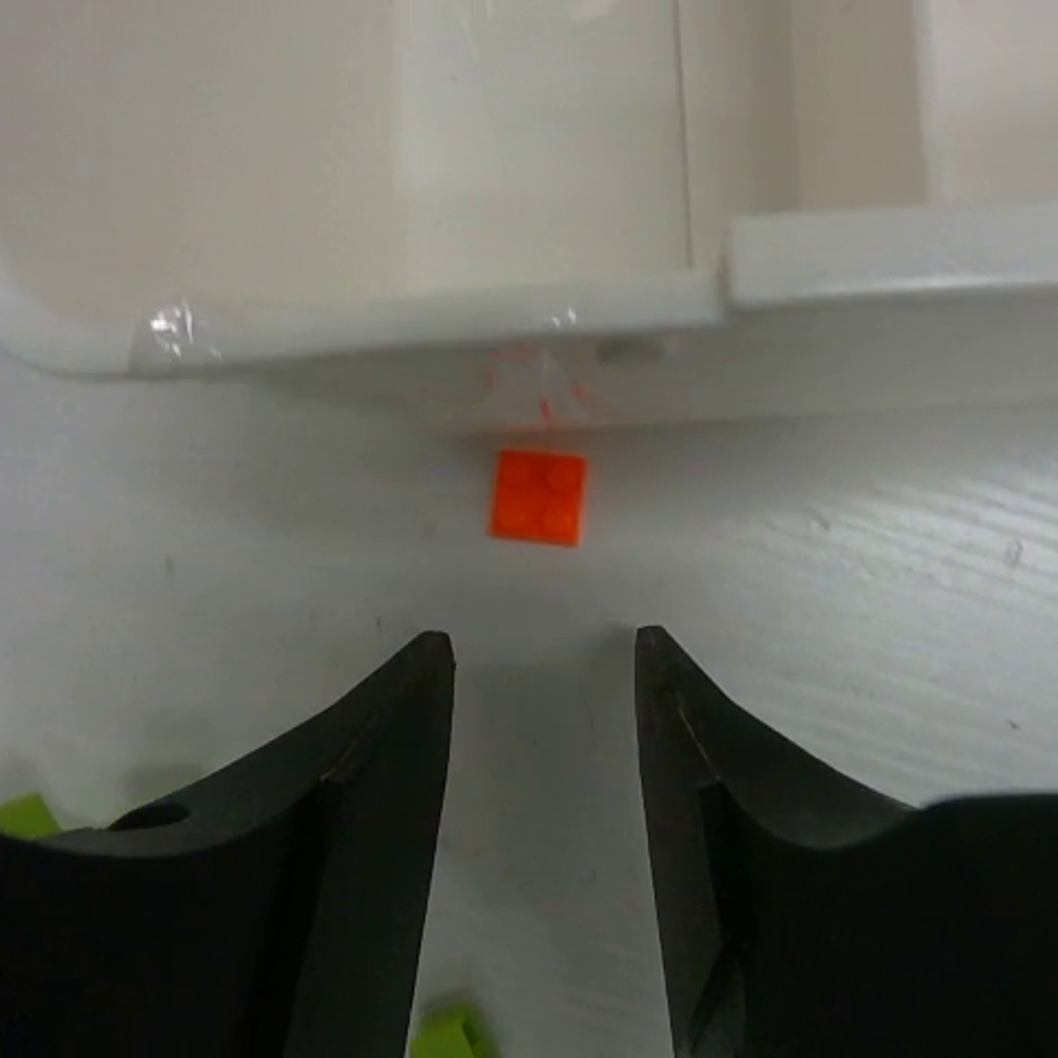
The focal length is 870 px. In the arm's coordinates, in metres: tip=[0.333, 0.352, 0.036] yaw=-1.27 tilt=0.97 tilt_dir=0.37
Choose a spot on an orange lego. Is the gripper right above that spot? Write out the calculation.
Orange lego: at (541, 486)
Going straight down, the gripper lands at: (550, 646)
Offset right in the image ≈ -0.002 m
Offset up in the image ≈ 0.029 m
Image right, in the arm's axes = (cos(yaw), sin(yaw)) = (cos(-1.27), sin(-1.27)) = (0.296, -0.955)
Image up, in the arm's axes = (-sin(yaw), cos(yaw)) = (0.955, 0.296)
Move = offset right × image right + offset up × image up = -0.002 × (0.296, -0.955) + 0.029 × (0.955, 0.296) = (0.027, 0.010) m
Goal = tip + move = (0.333, 0.352) + (0.027, 0.010) = (0.360, 0.362) m
Distance to move = √(0.027² + 0.010²) = 0.029 m
Lined up (within 0.02 m)? 0.029 ≥ 0.02, so no
